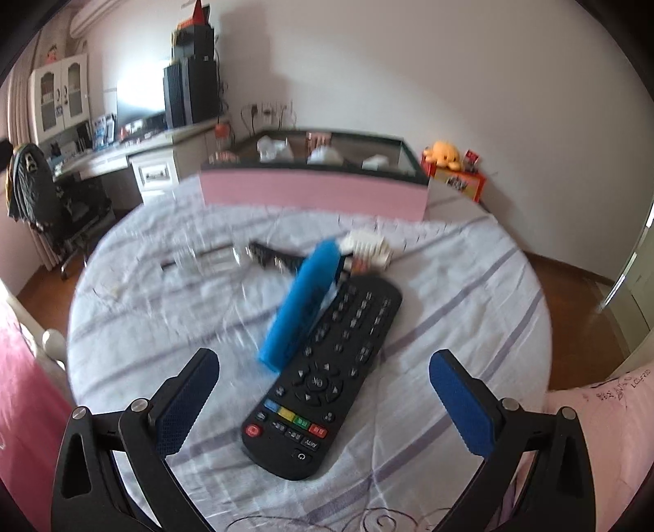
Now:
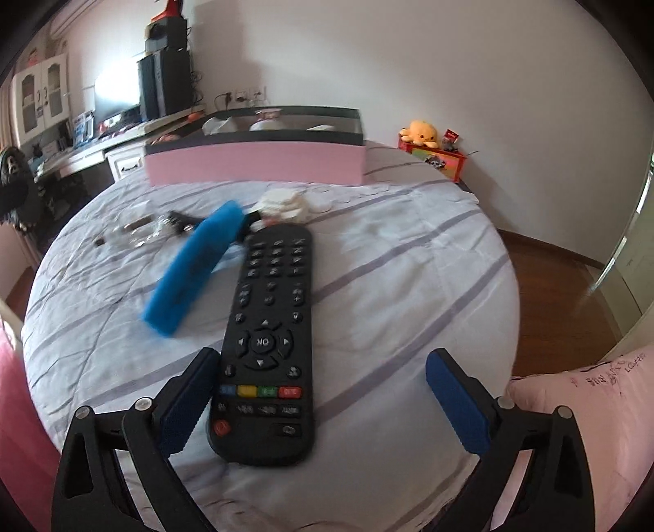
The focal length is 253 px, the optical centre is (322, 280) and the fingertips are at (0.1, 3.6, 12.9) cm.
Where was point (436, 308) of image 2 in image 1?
[499, 341]
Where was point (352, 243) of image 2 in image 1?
[430, 284]
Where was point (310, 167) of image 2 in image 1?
[376, 202]
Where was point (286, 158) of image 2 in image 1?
[355, 193]
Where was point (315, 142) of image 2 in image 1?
[384, 179]
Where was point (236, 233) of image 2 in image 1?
[334, 274]
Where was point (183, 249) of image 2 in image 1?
[295, 288]
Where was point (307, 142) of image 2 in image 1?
[376, 179]
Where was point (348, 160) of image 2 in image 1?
[413, 199]
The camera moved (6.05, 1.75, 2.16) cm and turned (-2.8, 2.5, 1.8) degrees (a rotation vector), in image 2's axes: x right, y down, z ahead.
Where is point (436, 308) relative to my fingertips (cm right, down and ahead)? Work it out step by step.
Match in image 1: (499, 341)
Lens distortion: too large to triangulate
Estimated depth: about 13.9 cm
Right of the camera: about 6.8 cm
Down from the camera: about 1.7 cm
Offset = (right, down, depth) - fingertips = (6.8, 1.7, 13.9) - (0.1, 3.6, 12.9) = (6.7, -1.9, 1.0) cm
Would the fingertips close on that exact spot? no
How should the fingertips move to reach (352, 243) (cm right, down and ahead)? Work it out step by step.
Match in image 1: (430, 284)
Lens distortion: too large to triangulate
Estimated depth: about 17.9 cm
Right of the camera = (x - centre x) * depth / focal length = (352 - 322) * 17.9 / 253 = 2.1 cm
Down from the camera = (y - centre y) * depth / focal length = (243 - 280) * 17.9 / 253 = -2.6 cm
Offset = (right, down, depth) - fingertips = (2.1, -2.6, 17.9) - (0.1, 3.6, 12.9) = (2.0, -6.2, 5.0) cm
Would the fingertips close on that exact spot? no
